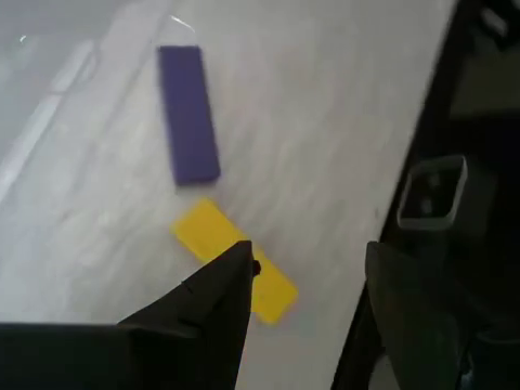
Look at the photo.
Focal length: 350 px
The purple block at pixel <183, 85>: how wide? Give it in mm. The purple block at pixel <183, 85>: about 24 millimeters.
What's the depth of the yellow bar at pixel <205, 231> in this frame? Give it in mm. That's 192 millimeters.
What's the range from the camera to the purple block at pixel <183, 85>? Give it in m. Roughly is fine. Looks like 0.20 meters.
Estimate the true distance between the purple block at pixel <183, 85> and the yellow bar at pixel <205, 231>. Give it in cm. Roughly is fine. About 8 centimeters apart.
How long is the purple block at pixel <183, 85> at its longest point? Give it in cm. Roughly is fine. Approximately 8 centimeters.
